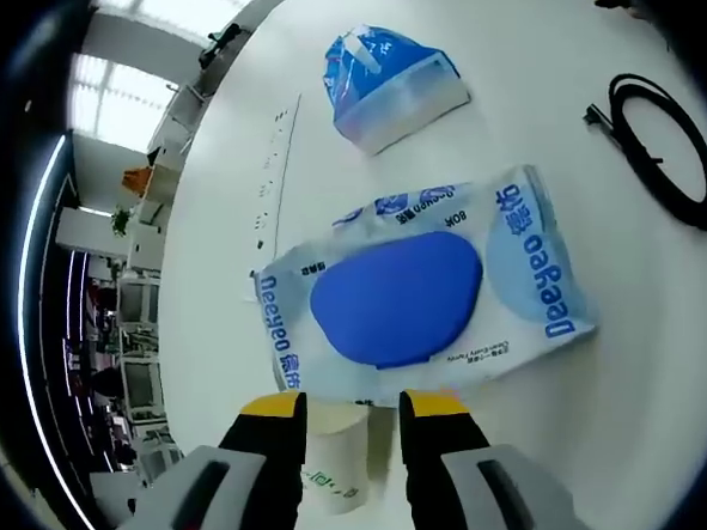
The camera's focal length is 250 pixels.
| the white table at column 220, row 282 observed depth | 32.2 cm |
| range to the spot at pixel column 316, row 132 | 25.2 cm |
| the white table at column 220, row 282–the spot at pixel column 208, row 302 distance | 5.0 cm |
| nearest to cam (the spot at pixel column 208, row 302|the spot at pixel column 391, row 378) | The spot at pixel column 391, row 378 |
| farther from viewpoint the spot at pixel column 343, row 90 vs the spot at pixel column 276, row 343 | The spot at pixel column 276, row 343 |
